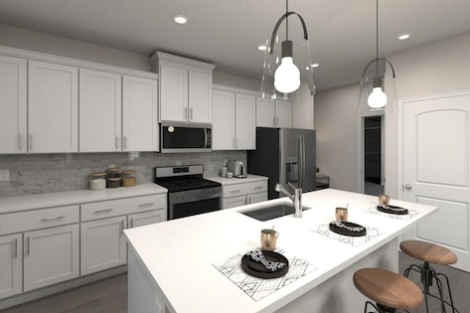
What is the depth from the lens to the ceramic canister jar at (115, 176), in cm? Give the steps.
Opposite edges: (113, 165), (113, 188)
True size parallel to the image plane ≈ 28.6 cm
Size in pixels = 188 − 165 = 23 px
Focal length ≈ 240 px
Distance from the camera = focal length × true size / size in pixels = 240 × 28.6 / 23 = 298.4 cm
